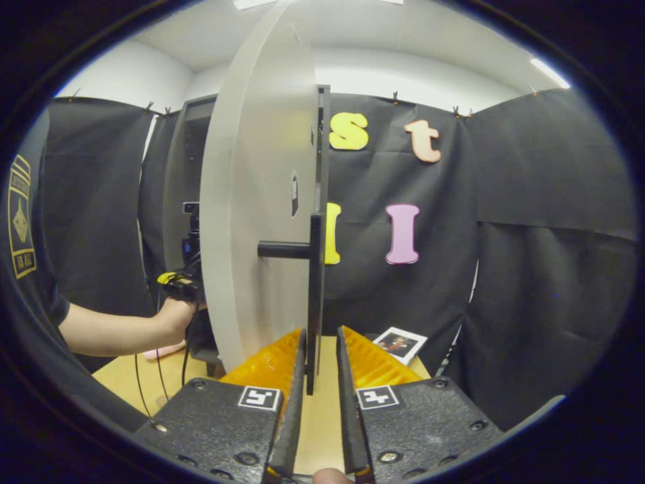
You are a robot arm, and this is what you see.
depth to point (386, 216): 0.98 meters
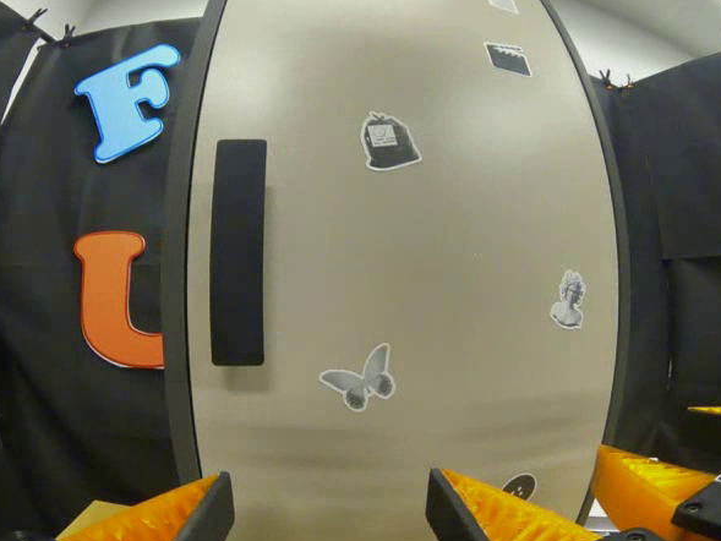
depth to point (451, 138): 0.28 meters
